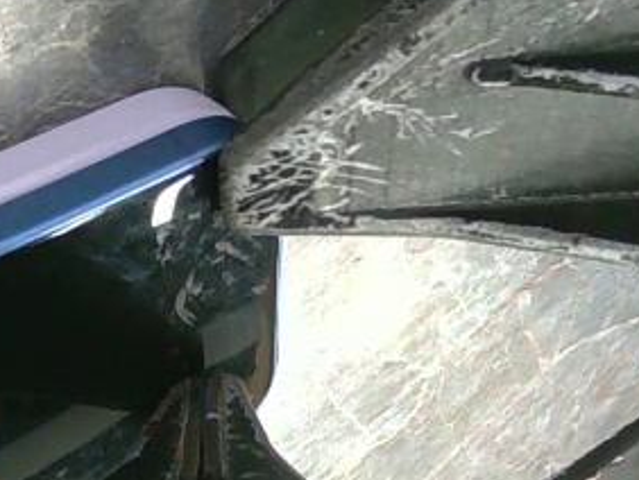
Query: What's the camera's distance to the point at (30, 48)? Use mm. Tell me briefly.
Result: The point at (30, 48) has a depth from the camera of 112mm.
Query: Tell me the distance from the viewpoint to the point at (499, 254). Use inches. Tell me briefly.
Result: The estimated depth of the point at (499, 254) from the camera is 9in.
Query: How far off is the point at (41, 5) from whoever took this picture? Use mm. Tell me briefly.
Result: The point at (41, 5) sits 110mm from the camera.
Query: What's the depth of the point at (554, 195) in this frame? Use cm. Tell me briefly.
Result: The point at (554, 195) sits 12cm from the camera.
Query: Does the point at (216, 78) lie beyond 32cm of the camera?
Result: No.
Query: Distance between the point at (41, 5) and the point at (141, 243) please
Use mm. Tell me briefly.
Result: Measured point to point, the point at (41, 5) and the point at (141, 243) are 33mm apart.
